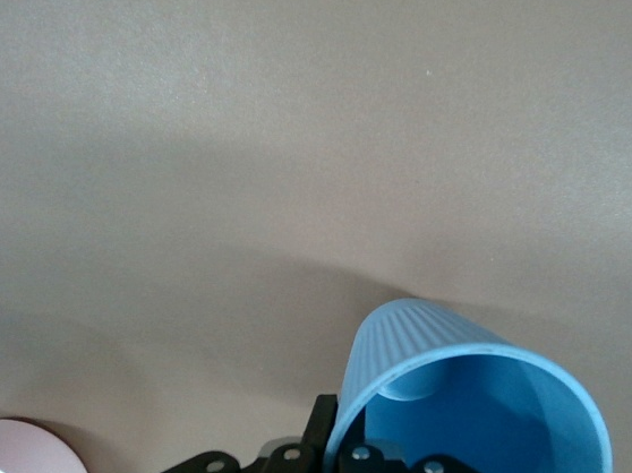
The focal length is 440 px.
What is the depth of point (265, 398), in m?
0.24
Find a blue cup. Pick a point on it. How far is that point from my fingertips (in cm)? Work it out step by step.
Where the fingertips would meet: at (338, 438), depth ~ 16.4 cm
Blue cup: at (438, 386), depth ~ 23.0 cm
Ahead = object depth - fingertip depth = 23.0 - 16.4 = 6.6 cm
Right of the fingertips ~ 4.9 cm
Down from the fingertips ~ -0.3 cm
Straight-line distance = sqrt(ahead**2 + right**2 + down**2) = sqrt(6.6**2 + 4.9**2 + (-0.3)**2) = 8.2 cm
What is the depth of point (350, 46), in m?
0.20
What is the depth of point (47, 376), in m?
0.25
